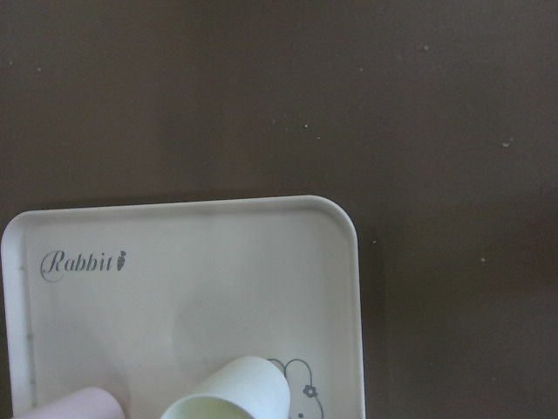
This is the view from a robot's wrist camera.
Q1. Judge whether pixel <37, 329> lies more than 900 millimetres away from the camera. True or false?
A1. false

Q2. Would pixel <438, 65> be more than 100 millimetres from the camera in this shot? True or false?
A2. true

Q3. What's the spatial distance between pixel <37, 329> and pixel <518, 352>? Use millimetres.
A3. Best guess: 386 millimetres.

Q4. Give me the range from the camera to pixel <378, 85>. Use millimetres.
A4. Approximately 284 millimetres.

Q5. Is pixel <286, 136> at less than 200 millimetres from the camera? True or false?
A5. false

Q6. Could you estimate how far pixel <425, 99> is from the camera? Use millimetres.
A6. It's about 277 millimetres away.

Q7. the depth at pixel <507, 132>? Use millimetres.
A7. About 266 millimetres.

